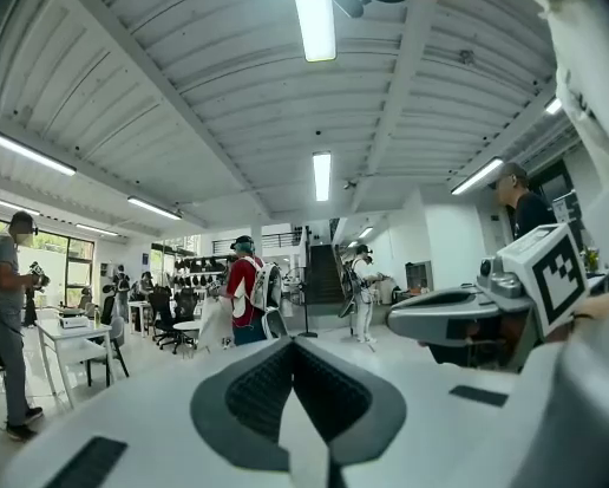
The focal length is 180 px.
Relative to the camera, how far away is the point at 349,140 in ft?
6.864

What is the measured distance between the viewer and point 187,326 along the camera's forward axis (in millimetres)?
1789

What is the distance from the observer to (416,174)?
9.230 ft

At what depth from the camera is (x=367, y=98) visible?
4.843ft

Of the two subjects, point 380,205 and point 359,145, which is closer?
point 359,145

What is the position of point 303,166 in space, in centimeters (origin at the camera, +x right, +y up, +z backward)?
(0.4, 119.3, -260.4)

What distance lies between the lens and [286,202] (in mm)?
3883

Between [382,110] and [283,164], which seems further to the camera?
[283,164]

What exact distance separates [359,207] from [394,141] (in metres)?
2.018

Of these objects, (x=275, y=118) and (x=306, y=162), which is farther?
(x=306, y=162)

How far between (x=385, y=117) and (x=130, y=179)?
3.728 meters

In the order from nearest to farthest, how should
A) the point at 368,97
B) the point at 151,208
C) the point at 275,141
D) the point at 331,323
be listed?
the point at 368,97 → the point at 275,141 → the point at 151,208 → the point at 331,323

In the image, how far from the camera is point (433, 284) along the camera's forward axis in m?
2.928

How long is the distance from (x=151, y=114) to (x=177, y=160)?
2.748 ft

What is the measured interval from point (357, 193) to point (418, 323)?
3.589 meters

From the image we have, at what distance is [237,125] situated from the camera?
1685 mm

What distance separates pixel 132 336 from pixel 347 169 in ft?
17.864

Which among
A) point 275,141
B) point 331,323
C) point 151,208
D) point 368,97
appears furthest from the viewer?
point 331,323

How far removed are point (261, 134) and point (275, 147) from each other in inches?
11.64

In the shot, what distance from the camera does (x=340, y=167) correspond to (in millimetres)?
2689

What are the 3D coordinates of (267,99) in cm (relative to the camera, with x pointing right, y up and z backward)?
(-32.9, 140.1, -143.0)

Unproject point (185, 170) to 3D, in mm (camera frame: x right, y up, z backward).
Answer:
(-1775, 1134, -2252)

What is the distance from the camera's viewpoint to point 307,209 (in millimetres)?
4261
